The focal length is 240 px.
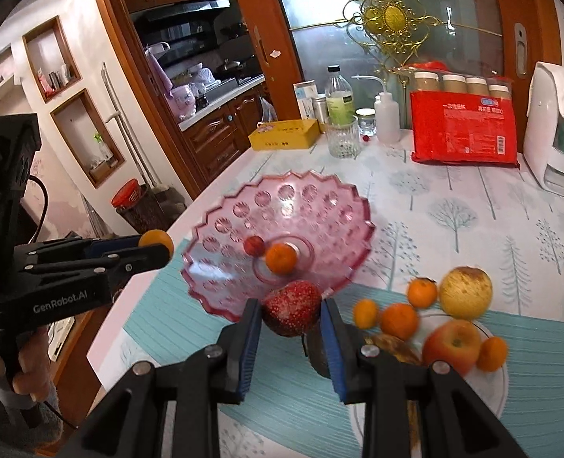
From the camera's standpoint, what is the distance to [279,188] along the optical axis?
0.43 metres

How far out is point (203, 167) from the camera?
4.688 ft

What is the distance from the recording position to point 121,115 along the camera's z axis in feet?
3.51

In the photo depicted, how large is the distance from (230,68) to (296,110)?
139.9 cm

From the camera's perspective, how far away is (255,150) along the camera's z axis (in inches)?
27.08

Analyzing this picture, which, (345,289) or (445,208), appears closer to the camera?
(345,289)

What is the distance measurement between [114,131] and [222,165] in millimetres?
794

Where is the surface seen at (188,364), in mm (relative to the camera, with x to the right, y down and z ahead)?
(-32, 45, 67)

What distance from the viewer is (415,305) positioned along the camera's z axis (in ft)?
0.82

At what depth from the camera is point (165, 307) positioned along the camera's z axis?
37.1cm

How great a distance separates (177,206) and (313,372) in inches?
59.66

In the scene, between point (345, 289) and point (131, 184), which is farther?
point (131, 184)

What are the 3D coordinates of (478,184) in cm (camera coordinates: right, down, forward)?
(40.1, -9.8, 36.8)

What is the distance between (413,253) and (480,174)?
0.962ft

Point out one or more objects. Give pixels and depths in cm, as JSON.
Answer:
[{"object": "red speckled fruit", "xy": [290, 308], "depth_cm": 11.2}, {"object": "tabletop", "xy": [467, 207], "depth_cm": 34.0}]

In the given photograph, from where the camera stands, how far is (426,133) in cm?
40.7

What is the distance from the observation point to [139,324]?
358 millimetres
